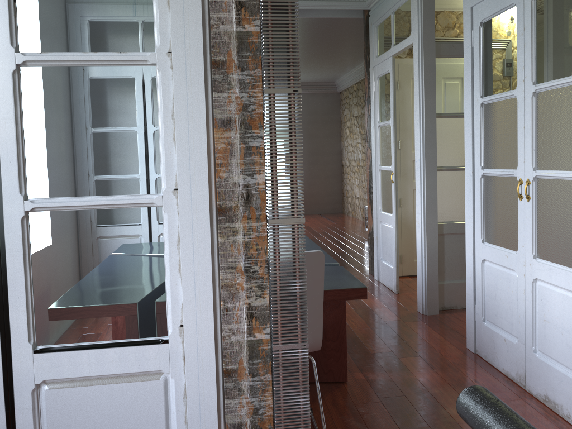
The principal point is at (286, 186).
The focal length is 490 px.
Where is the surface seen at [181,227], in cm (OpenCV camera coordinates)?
(-32, 12, 152)

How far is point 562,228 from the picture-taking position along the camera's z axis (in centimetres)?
234

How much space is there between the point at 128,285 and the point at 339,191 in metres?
10.1

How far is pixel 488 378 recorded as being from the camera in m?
2.81

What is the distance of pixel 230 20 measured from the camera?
1496mm

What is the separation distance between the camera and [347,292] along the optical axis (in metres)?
2.35

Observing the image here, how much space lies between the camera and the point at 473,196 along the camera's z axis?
3.12 m

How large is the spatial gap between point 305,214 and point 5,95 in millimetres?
10112

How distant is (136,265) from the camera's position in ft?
5.03

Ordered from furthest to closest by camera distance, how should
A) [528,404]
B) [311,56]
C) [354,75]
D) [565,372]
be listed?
[354,75] > [311,56] > [528,404] > [565,372]

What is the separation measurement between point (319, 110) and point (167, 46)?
10.0 meters

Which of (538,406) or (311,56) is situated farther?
(311,56)

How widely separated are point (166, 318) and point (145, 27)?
900mm

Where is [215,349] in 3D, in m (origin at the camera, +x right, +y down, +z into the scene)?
(-0.22, 0.51, 1.56)

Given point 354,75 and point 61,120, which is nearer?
point 61,120

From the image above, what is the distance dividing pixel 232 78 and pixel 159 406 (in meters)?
1.05

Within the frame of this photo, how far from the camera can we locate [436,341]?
134 inches

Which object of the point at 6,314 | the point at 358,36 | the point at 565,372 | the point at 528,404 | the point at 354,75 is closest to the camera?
the point at 6,314

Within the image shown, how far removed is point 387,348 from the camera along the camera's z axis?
329 cm

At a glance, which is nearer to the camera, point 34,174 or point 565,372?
point 34,174

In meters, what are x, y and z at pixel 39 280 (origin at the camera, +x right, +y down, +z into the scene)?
(-0.74, 0.28, 1.50)

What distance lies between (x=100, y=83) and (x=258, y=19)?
0.52 metres

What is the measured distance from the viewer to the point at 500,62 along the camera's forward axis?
2.80 metres
